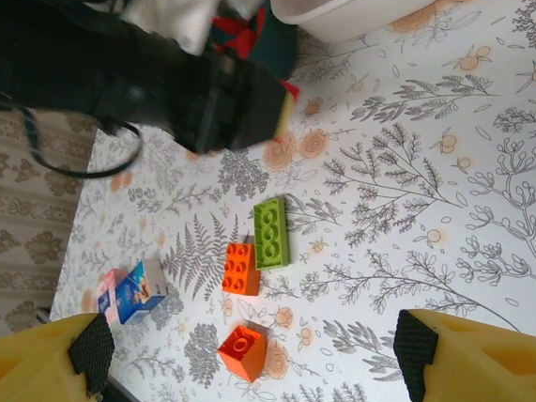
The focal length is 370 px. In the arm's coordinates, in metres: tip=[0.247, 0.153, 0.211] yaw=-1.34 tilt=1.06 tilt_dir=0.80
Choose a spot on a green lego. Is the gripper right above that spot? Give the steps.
Green lego: pixel (268, 212)
Where the gripper would land: (472, 329)
Offset right in the image ≈ -0.151 m
Offset up in the image ≈ 0.110 m
Image right, in the arm's axes = (cos(yaw), sin(yaw)) = (cos(-1.34), sin(-1.34)) = (0.229, -0.973)
Image up, in the arm's axes = (-sin(yaw), cos(yaw)) = (0.973, 0.229)
Move = offset right · image right + offset up · image up = -0.151 · (0.229, -0.973) + 0.110 · (0.973, 0.229) = (0.072, 0.172) m
Target = tip + move = (0.247, 0.153) + (0.072, 0.172) = (0.319, 0.325) m
Distance to move = √(0.072² + 0.172²) = 0.186 m
Lined up (within 0.02 m)? 0.186 ≥ 0.02, so no
